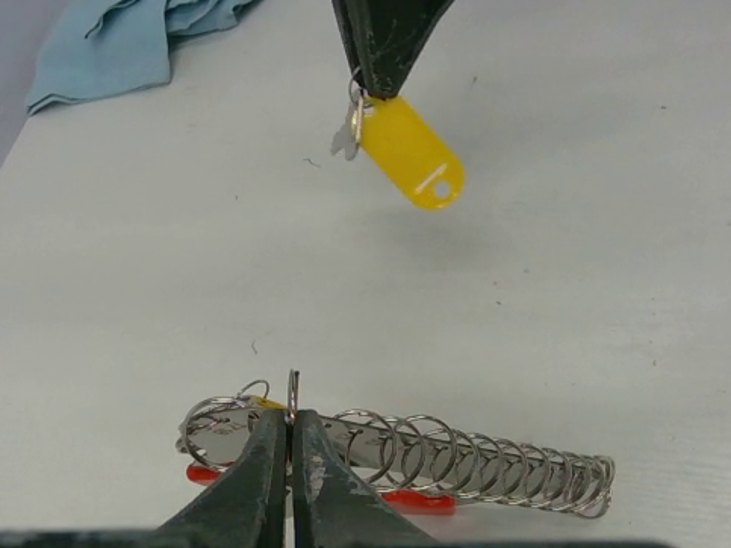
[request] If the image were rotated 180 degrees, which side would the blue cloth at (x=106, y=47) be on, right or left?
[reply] right
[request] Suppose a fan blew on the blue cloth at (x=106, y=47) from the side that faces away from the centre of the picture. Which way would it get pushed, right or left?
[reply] right
